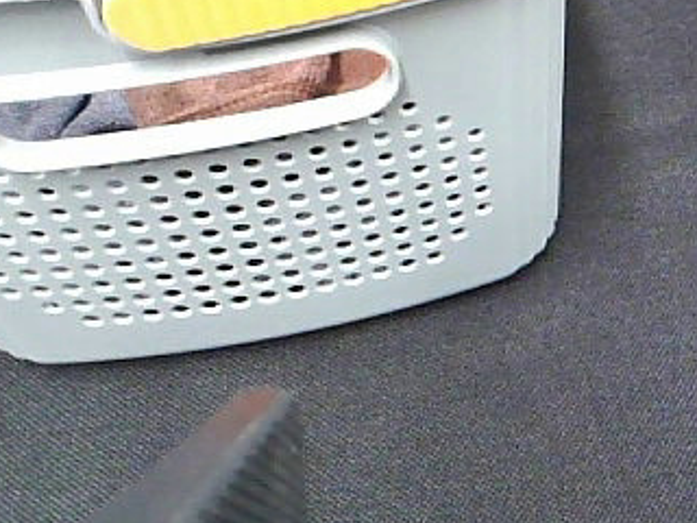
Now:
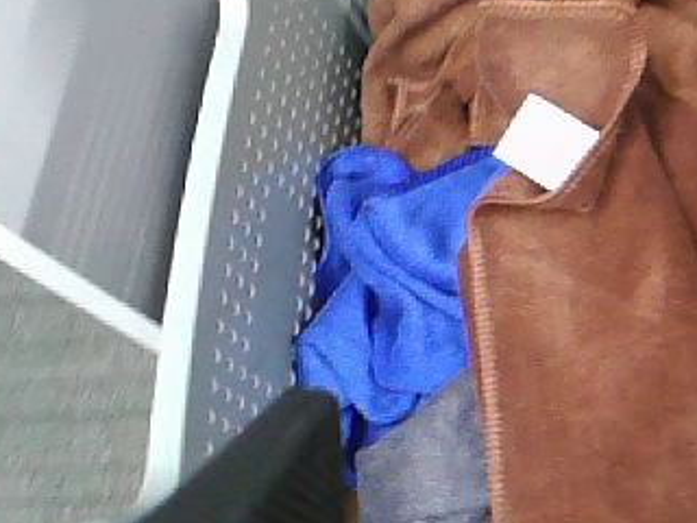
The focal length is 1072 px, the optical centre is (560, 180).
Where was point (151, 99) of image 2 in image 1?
out of view
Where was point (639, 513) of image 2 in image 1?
out of view
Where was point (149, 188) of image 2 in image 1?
out of view
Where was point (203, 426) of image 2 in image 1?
out of view
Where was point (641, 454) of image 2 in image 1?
out of view
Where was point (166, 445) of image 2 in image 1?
out of view
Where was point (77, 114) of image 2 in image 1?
out of view
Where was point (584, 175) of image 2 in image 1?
out of view
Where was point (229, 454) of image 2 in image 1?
on the gripper
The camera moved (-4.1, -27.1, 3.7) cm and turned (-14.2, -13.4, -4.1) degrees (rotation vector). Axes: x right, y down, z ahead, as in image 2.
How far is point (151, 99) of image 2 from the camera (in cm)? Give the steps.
In image 1: out of view, so can't triangulate
Estimated depth ~ 58.4 cm
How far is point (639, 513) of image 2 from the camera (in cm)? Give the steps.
In image 1: out of view, so can't triangulate
Estimated depth ~ 33.6 cm
